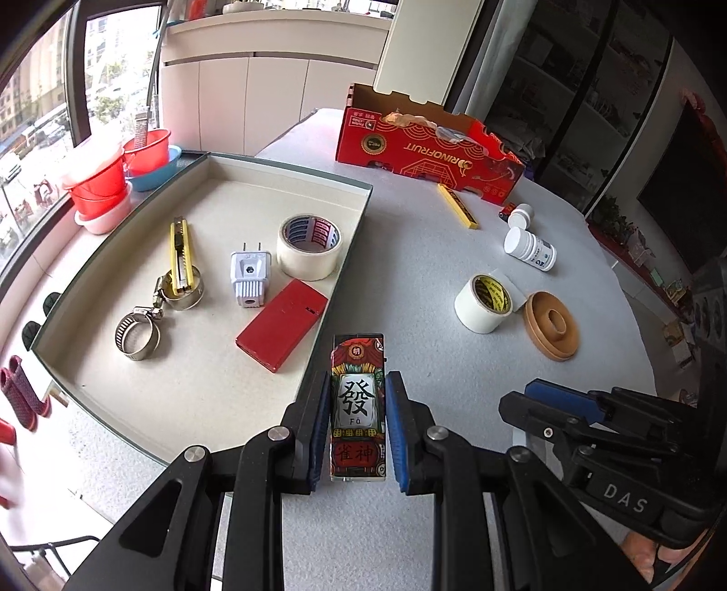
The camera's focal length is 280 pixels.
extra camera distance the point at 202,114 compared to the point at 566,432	89.8 cm.
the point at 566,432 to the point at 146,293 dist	28.5 cm.
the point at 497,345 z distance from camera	23.0 cm.
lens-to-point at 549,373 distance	22.5 cm.
